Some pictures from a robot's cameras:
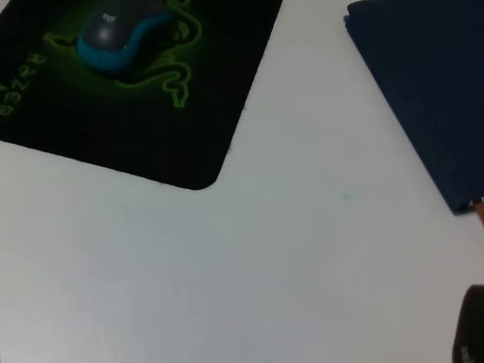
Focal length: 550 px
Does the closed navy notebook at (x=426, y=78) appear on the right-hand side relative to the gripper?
Yes.
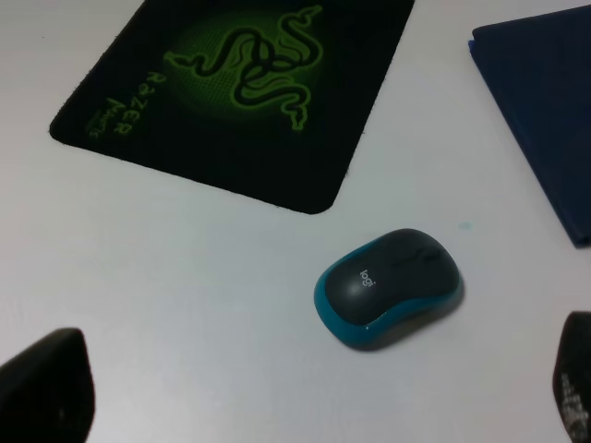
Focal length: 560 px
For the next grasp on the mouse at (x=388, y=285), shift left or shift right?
Looks like right.
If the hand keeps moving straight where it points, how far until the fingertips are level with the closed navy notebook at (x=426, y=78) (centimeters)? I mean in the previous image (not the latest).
About 33.9 cm, forward only.
